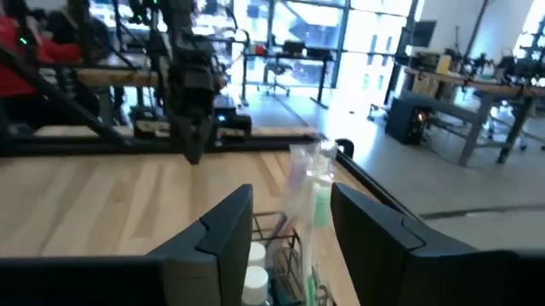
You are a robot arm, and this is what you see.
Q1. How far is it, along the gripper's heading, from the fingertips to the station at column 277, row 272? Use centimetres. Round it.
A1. 10

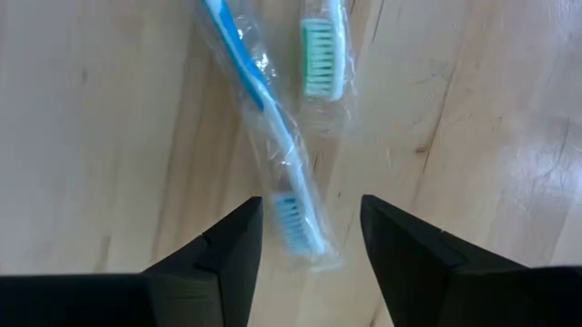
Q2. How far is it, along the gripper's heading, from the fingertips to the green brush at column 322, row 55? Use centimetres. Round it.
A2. 3

